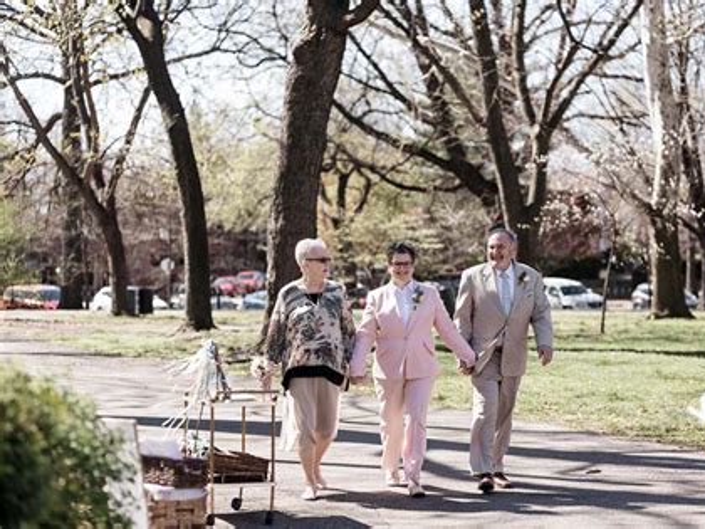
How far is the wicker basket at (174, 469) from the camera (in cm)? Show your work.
Edges: (142, 470), (207, 473)
Actual size: about 37.8 cm
Apparent size = sqrt((207 - 142)^2 + (473 - 470)^2) = 65 px
Focal length: about 1380 px
Distance = focal length * actual size / apparent size = 1380 * 37.8 / 65 = 802.5 cm
